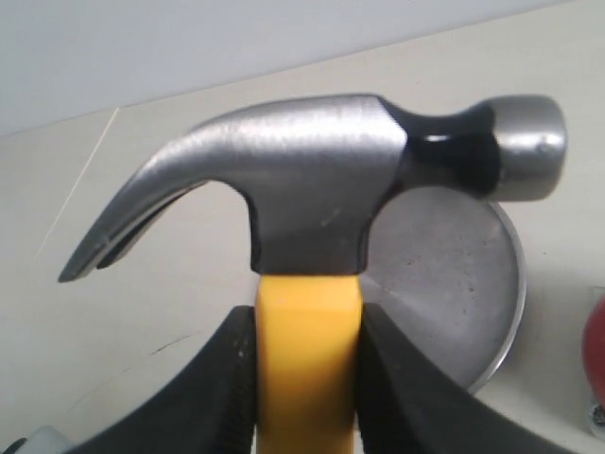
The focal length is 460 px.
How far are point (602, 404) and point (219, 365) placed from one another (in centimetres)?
21.4

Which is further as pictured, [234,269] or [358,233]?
[234,269]

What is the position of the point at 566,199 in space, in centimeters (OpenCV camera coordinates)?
(17.8, -0.7, 31.6)

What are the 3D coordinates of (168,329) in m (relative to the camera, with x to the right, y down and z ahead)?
(-0.135, 0.123, 0.477)

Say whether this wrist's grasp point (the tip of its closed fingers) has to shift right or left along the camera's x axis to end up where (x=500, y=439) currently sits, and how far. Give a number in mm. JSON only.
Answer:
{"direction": "right", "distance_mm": 25}

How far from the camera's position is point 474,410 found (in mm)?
71

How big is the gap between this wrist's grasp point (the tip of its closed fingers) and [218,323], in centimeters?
33.8

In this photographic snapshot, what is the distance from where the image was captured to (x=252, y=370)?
0.103 meters

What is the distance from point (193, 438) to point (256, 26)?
20.84 inches

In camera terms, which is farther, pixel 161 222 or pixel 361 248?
pixel 161 222

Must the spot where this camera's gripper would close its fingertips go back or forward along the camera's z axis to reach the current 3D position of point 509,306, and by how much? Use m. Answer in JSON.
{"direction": "forward", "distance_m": 0.168}

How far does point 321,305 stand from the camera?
0.102m

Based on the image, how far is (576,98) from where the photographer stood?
1.143 ft

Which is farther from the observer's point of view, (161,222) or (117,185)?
(117,185)

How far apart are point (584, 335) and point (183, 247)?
0.405 m

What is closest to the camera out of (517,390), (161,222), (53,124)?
(517,390)

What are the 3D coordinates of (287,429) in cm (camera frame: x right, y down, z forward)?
(-0.3, 5.1, 10.8)

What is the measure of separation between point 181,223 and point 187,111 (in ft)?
0.682

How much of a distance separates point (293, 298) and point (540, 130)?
6.0cm

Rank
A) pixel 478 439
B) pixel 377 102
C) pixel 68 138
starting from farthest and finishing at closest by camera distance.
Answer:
pixel 68 138 > pixel 377 102 > pixel 478 439

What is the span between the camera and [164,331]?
1.573 feet

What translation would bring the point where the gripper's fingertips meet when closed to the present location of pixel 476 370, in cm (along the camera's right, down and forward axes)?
(10.4, 6.3, 16.3)

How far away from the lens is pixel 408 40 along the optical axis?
0.484 m

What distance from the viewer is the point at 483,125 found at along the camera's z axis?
93mm

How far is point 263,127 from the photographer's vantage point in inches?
3.68

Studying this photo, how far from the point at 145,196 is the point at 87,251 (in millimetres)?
19

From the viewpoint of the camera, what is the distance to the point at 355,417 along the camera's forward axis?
11.0cm
